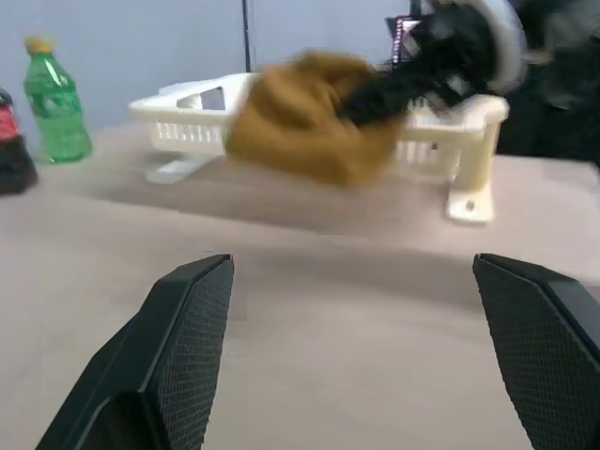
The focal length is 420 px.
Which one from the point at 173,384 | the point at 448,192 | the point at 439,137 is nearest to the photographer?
the point at 173,384

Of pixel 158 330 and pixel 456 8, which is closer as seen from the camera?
pixel 158 330

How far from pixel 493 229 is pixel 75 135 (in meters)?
0.56

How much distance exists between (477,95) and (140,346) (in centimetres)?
23.9

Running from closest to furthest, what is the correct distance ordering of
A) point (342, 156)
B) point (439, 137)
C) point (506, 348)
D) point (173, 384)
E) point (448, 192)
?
point (173, 384) → point (506, 348) → point (342, 156) → point (439, 137) → point (448, 192)

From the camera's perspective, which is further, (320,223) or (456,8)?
(320,223)

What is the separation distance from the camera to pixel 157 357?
6.1 cm

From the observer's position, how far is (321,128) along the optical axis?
218mm

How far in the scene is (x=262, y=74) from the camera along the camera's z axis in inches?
8.88

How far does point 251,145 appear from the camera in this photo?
22.1 cm

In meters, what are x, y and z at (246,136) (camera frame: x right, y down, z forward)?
(-0.028, -0.046, 0.220)

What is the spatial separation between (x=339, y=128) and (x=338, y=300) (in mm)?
124

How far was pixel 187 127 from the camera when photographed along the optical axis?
0.43 meters

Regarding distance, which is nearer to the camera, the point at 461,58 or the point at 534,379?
the point at 534,379

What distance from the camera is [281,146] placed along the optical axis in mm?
217

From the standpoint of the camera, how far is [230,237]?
1.263 ft

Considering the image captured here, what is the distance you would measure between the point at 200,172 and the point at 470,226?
0.33m

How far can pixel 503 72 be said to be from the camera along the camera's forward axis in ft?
0.75

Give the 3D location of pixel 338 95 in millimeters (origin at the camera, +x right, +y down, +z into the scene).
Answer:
(21, -72, 235)

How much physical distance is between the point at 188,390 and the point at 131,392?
14mm

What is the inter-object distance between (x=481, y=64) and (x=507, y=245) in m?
0.18

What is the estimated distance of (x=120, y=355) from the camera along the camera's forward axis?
0.206 ft

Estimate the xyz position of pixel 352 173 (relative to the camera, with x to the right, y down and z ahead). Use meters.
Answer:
(0.027, -0.026, 0.216)
